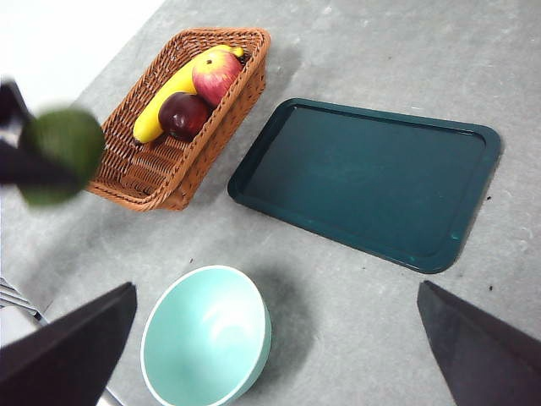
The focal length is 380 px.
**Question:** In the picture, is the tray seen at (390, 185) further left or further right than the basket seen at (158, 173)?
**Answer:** Right.

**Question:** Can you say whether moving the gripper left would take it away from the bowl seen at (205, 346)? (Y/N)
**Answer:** N.

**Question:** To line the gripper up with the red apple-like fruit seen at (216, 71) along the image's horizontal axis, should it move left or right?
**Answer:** Left.

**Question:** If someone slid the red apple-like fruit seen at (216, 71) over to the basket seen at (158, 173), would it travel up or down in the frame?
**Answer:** Down.

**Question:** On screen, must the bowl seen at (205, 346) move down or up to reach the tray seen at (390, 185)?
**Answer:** Up.

